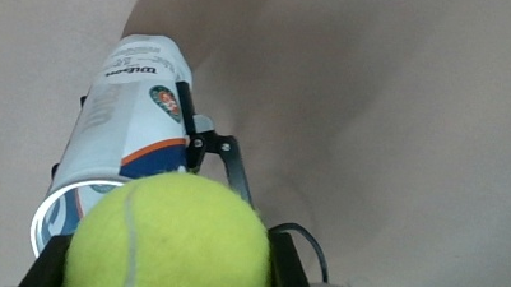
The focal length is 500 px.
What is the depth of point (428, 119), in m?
0.440
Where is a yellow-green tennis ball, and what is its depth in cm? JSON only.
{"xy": [167, 273], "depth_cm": 11.7}
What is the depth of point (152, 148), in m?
0.263
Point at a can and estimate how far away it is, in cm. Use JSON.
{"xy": [128, 137], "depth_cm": 26.4}
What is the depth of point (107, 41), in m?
0.427
